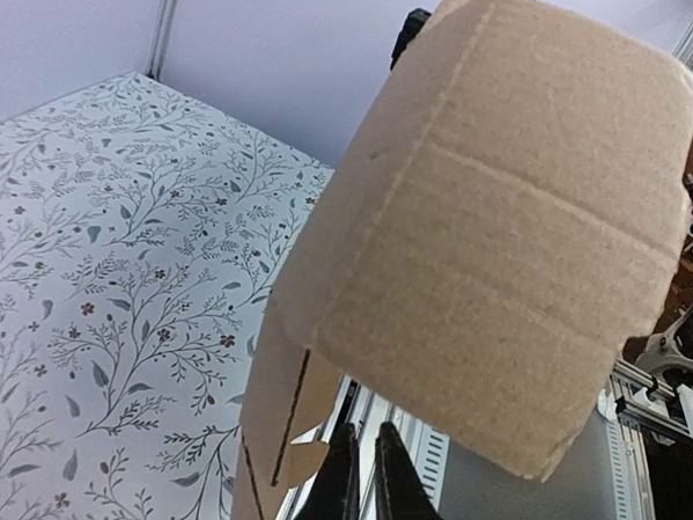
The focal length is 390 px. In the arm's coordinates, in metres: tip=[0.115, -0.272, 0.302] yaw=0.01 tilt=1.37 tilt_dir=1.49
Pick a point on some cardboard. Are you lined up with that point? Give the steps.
Cardboard: pixel (492, 236)
Where the gripper would land if lowered straight down: (367, 440)
Gap right in the picture ≈ -0.007 m (measured in the arm's xy plane; from this camera angle, the point appears right of the landing spot)
Gap up in the picture ≈ 0.008 m
Picture right, in the arm's axes = (cos(yaw), sin(yaw)) = (cos(0.01), sin(0.01)) = (1.000, 0.010)
Picture up, in the arm's axes = (-sin(yaw), cos(yaw)) = (-0.010, 1.000)
Move = gap right * picture right + gap up * picture up = -0.007 * (1.000, 0.010) + 0.008 * (-0.010, 1.000) = (-0.007, 0.008) m
Goal = tip + move = (0.115, -0.272) + (-0.007, 0.008) = (0.108, -0.264) m
Length of the move = sqrt((-0.007)^2 + 0.008^2) = 0.011 m
Lined up (within 0.02 m)? 0.011 < 0.02, so yes
